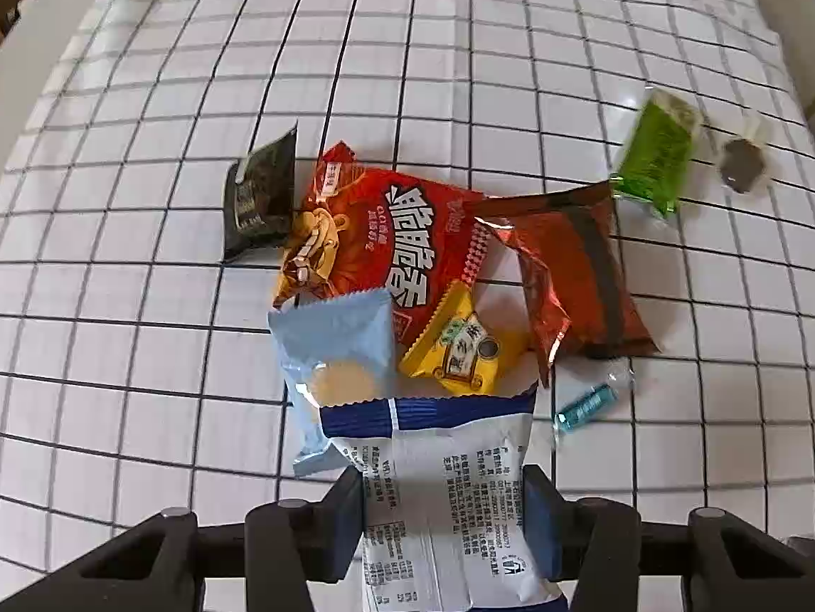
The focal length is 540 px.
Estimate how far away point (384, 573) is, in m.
0.140
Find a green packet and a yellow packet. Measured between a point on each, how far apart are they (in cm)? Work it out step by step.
Green packet: at (651, 171), depth ≈ 31.1 cm
Yellow packet: at (454, 350), depth ≈ 26.3 cm
Gap in the image plane ≈ 17.2 cm
Depth gap = 31.1 − 26.3 = 4.8 cm
Distance = √(gap in the image plane² + depth gap²) = √(17.2² + 4.8²) = 17.9 cm
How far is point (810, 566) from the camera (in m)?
0.064
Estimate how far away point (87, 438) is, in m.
0.250
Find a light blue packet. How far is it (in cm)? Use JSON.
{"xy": [335, 347], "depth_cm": 25.4}
